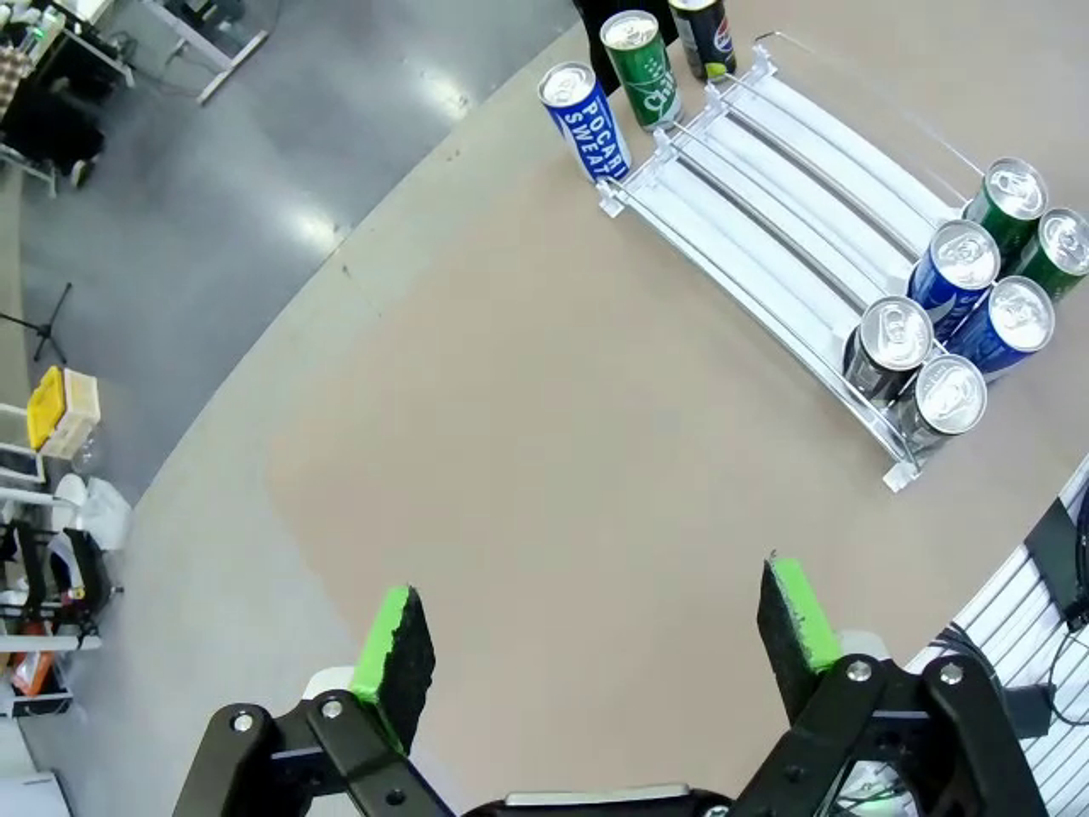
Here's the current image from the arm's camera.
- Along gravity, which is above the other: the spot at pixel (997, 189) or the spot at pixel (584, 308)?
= spot at pixel (997, 189)
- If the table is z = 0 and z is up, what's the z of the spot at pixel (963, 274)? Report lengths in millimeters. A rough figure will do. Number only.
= 142
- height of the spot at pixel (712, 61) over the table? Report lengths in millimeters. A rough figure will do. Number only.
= 34
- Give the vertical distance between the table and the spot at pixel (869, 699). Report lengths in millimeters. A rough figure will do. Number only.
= 419
